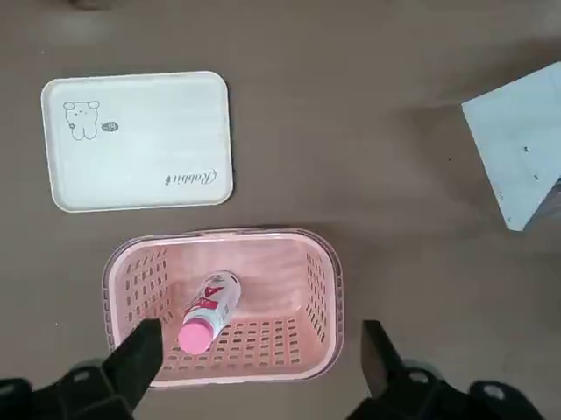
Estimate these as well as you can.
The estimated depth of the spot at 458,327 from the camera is 61.1 centimetres.
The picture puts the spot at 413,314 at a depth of 60.8 centimetres.
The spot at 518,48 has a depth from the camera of 57.2 centimetres.
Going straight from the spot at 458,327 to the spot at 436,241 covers 16.4 centimetres.
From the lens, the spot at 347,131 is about 57.9 centimetres away.
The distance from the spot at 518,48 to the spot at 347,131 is 32.2 centimetres.
